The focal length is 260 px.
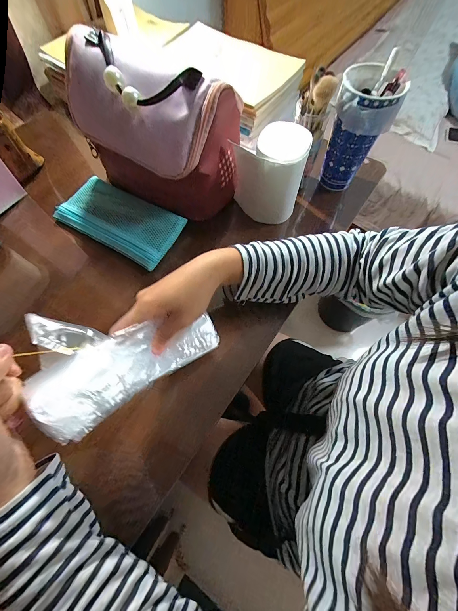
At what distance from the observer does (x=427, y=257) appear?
25.2cm

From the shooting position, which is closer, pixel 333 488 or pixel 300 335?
pixel 333 488

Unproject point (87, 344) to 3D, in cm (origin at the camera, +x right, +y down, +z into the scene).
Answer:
(-13.5, 3.7, 25.2)

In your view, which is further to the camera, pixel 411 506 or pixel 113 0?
pixel 113 0

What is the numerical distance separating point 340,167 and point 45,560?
59.2 centimetres

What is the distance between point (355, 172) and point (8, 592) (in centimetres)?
62.9

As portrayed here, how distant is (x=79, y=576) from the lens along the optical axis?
0.193 meters

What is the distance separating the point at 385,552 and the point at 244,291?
265 mm

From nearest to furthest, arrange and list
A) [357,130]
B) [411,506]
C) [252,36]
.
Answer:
[411,506]
[357,130]
[252,36]

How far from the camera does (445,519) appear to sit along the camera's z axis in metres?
0.151

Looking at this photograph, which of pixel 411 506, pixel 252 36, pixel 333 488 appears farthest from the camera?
pixel 252 36

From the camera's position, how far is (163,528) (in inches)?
29.40

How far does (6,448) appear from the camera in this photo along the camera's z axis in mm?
190

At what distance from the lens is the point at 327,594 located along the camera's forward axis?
0.642ft

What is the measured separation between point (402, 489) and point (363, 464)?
4.2 cm

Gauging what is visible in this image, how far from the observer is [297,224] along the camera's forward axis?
621mm

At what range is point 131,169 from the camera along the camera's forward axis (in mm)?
407

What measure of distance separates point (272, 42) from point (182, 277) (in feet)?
3.723

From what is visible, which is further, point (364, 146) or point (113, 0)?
point (113, 0)

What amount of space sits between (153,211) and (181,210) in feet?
0.154

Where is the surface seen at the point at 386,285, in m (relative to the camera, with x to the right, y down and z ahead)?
(0.177, -0.023, 0.296)

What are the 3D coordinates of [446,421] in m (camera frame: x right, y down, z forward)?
(0.148, 0.079, 0.178)

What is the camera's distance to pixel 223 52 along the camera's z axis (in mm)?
593
